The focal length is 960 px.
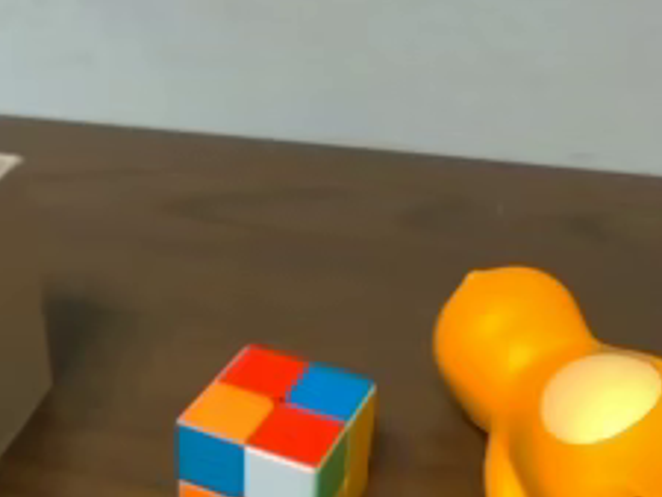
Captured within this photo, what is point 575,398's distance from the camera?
0.986 ft

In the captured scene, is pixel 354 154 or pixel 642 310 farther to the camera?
pixel 354 154

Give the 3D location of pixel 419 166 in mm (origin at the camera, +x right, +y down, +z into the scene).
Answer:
(56, -51, 600)

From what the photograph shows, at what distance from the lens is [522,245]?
1.695 ft

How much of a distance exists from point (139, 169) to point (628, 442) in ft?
1.228

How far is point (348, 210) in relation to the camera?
0.546m

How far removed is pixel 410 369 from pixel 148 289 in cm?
13.4

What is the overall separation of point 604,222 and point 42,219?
31.3 cm

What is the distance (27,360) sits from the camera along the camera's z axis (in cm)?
36.7

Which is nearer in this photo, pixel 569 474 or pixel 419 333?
pixel 569 474

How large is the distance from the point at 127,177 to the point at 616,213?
0.945 ft

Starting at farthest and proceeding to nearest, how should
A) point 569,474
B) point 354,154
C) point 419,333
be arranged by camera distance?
point 354,154
point 419,333
point 569,474

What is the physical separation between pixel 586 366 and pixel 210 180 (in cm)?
31.1

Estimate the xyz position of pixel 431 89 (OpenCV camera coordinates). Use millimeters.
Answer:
(63, -99, 601)

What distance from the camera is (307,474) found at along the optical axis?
0.293m

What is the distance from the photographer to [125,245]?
1.629 feet

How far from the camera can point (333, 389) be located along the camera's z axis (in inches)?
12.67

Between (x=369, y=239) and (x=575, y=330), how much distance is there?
18.4 cm

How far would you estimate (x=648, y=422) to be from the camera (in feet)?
0.937

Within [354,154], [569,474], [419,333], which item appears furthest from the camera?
[354,154]

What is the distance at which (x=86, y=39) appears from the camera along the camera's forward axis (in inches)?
23.98

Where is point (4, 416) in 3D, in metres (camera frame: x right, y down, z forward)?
(-0.120, 0.062, 0.355)
